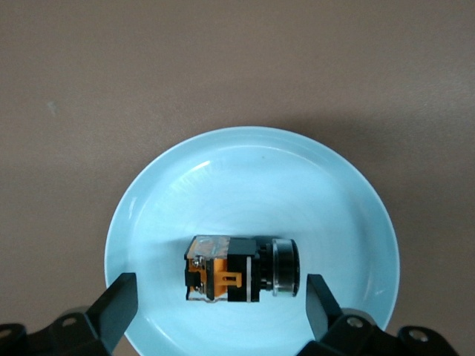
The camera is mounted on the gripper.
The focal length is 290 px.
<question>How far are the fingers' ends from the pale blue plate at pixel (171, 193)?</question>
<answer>Around 6.9 cm, I'd say.</answer>
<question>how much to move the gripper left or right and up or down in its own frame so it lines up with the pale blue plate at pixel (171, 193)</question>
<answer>It's 3.5 cm to the left and 5.2 cm up in the gripper's frame.</answer>
